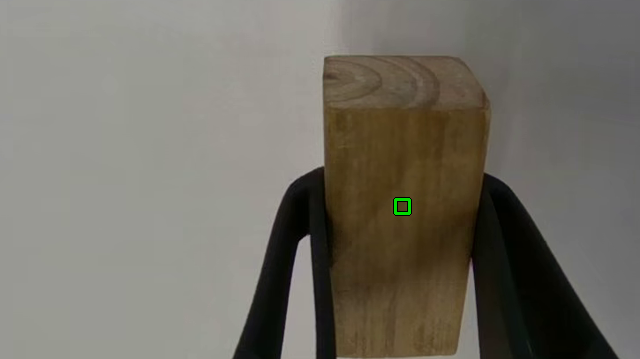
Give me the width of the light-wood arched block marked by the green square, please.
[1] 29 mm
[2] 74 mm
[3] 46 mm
1
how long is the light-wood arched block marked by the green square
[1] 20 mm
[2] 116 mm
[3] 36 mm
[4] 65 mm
4
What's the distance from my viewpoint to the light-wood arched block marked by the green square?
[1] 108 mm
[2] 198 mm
1
